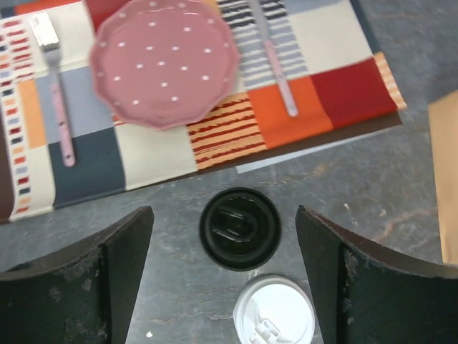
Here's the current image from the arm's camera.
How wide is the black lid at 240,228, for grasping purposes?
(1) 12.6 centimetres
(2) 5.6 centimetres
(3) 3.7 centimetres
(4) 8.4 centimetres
4
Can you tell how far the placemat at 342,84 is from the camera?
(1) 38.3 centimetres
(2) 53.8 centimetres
1
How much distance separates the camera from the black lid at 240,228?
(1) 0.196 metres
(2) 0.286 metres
2
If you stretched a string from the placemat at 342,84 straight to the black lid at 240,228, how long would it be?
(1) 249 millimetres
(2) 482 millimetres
1
